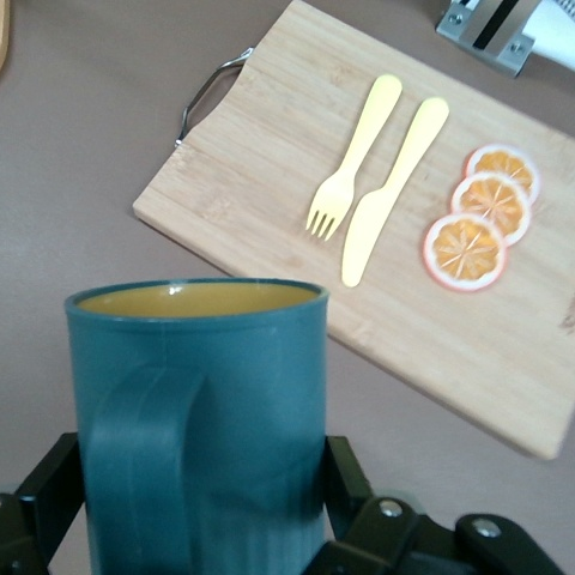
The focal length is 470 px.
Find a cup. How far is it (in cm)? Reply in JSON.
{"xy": [199, 374], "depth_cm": 10.1}
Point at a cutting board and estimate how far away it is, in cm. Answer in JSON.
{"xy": [502, 352], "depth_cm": 31.2}
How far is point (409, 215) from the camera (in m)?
0.338
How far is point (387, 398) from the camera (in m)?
0.316
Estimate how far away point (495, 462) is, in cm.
30.6
